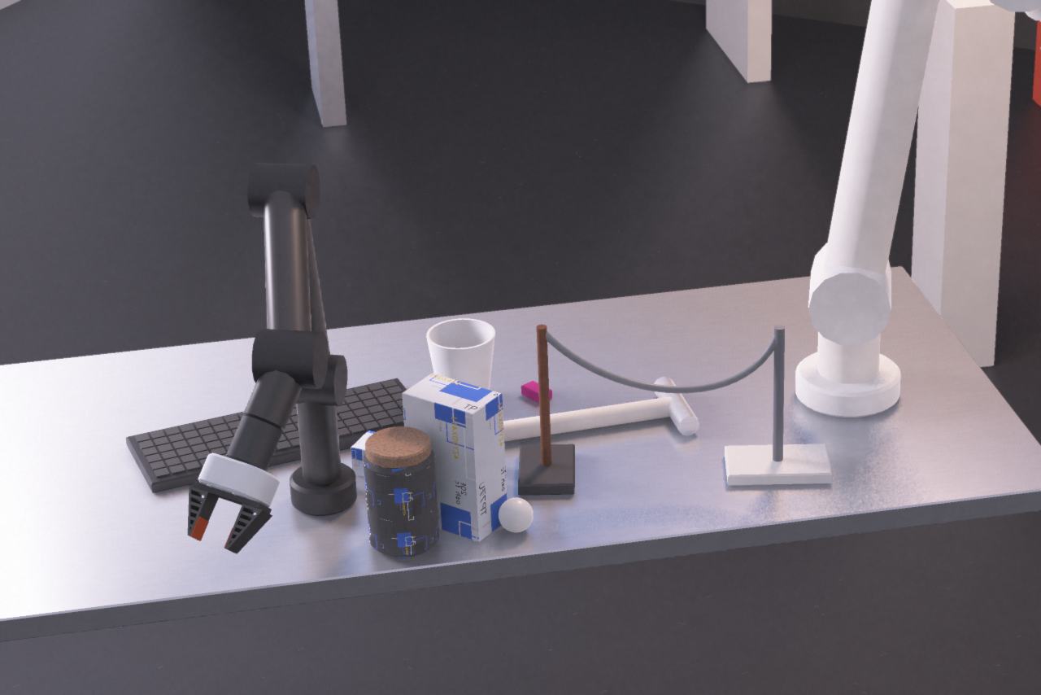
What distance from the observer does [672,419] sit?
2899 millimetres

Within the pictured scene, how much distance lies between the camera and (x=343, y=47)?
6.03 meters

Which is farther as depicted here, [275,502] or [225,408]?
[225,408]

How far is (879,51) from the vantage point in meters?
2.72

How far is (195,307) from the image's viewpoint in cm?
467.9

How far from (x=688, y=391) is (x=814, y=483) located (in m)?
0.18

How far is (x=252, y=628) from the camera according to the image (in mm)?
3639

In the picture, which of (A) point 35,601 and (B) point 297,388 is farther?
(A) point 35,601

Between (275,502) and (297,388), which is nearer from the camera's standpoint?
(297,388)

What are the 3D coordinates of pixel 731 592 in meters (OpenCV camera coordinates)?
(0.330, 0.383, 3.681)

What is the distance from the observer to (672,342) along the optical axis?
3114mm

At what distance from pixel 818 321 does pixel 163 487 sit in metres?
0.82

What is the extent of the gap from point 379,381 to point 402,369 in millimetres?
42

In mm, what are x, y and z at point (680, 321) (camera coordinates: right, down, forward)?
(215, -35, 3168)

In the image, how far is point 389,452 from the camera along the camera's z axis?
260.7 centimetres

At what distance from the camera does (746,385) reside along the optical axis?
2998 mm

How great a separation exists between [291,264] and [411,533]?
366 mm
